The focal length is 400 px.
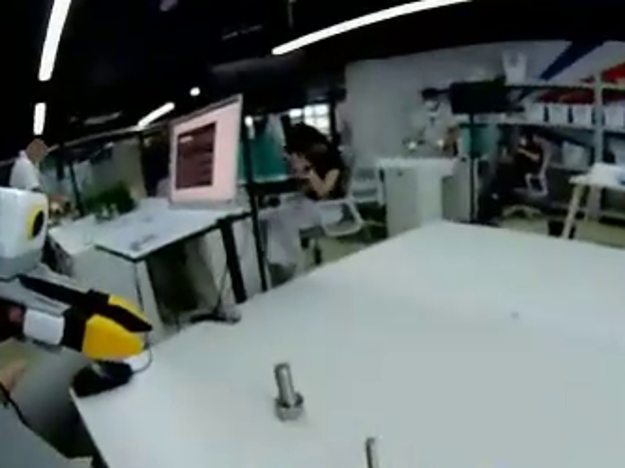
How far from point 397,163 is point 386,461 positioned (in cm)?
370.1

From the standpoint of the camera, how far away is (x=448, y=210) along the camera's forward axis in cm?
402.4

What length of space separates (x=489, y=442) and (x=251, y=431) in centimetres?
27.0

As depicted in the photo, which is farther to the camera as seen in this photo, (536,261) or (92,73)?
(92,73)

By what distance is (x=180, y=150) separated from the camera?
40.51 inches

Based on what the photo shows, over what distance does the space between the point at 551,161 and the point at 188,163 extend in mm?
4980

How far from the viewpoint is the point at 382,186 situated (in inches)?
158.03

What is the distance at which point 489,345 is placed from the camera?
0.525 m

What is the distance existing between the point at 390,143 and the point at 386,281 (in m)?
5.659

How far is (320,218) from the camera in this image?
269.8cm

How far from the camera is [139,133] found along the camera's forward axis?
5689 mm

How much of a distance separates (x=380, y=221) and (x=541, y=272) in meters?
3.348

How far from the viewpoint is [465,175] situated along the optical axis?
3.969 metres

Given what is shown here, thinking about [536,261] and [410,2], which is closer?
[536,261]

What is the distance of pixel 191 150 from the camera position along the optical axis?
3.214 ft

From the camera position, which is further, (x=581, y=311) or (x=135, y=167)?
(x=135, y=167)

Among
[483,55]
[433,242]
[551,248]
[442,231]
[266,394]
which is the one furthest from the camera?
[483,55]

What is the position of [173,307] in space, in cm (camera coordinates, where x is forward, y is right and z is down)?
(231.3, -86.9, 42.6)

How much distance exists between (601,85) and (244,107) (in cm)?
518.3

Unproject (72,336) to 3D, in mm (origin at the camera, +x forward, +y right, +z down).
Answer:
(241, -176, 64)

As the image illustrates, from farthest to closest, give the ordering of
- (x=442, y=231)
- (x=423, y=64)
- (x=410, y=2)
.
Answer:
(x=423, y=64), (x=410, y=2), (x=442, y=231)

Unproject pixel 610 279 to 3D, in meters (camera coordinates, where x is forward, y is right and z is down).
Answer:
(0.688, 0.653, 0.072)

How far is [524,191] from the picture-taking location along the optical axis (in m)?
4.376
